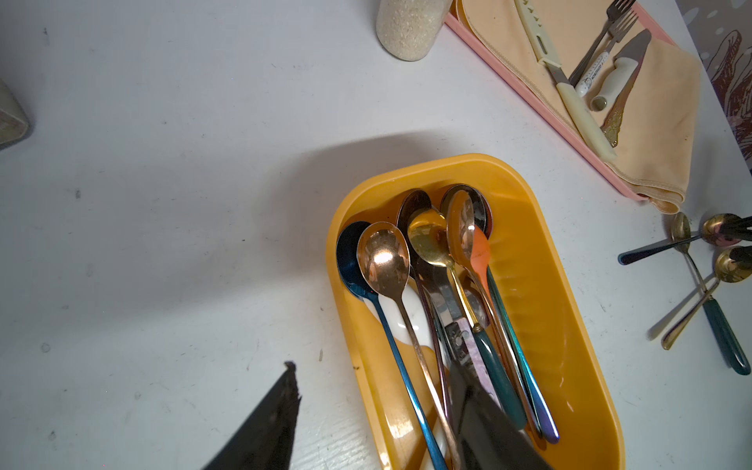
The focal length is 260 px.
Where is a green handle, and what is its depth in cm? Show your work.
Position in the image: (510, 402)
Endpoints: (478, 332), (522, 428)
Size in the image = √((522 − 478)² + (428 − 332)²) = 106 px
Actual size ≈ 8.0 cm
Depth = focal length × actual size / size in the image = 260 × 8.0 / 106 = 19.6 cm
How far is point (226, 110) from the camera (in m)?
0.22
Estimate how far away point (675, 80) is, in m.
0.36
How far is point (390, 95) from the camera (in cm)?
25.8
